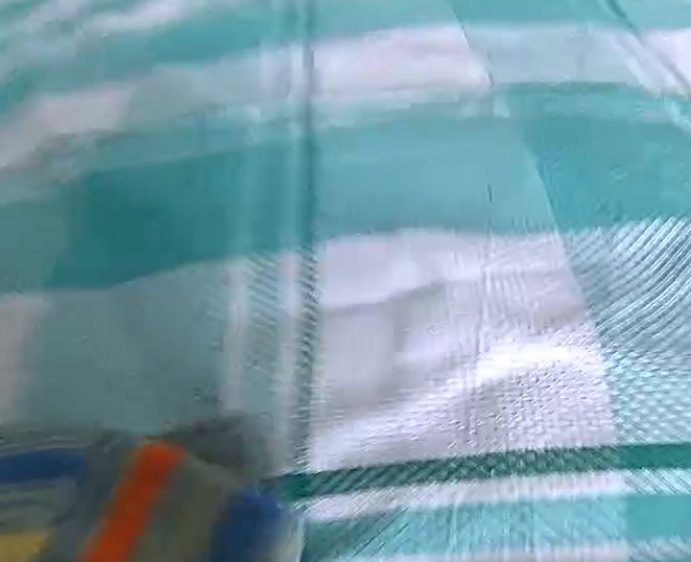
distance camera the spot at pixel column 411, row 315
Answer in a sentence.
The spot at pixel column 411, row 315 is at a depth of 17.1 centimetres.
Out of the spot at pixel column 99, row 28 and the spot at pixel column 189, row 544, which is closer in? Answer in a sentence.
Looking at the spot at pixel column 99, row 28 and the spot at pixel column 189, row 544, the camera sits closer to the spot at pixel column 189, row 544.
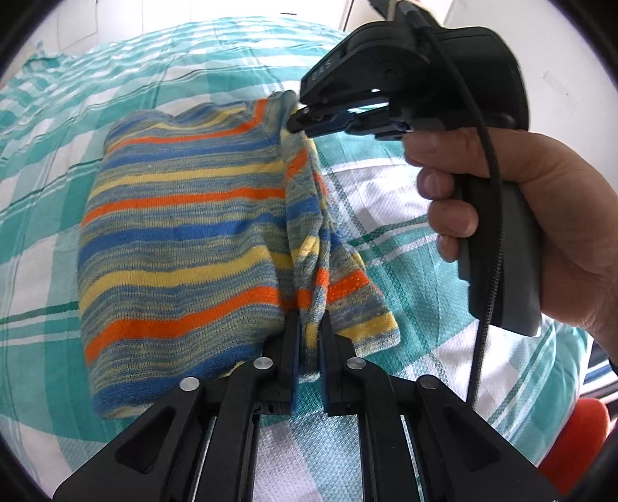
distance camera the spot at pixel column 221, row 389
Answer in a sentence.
The spot at pixel column 221, row 389 is at a depth of 6.8 centimetres.
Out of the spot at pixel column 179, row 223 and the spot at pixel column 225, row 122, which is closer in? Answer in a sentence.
Looking at the spot at pixel column 179, row 223 and the spot at pixel column 225, row 122, the camera sits closer to the spot at pixel column 179, row 223.
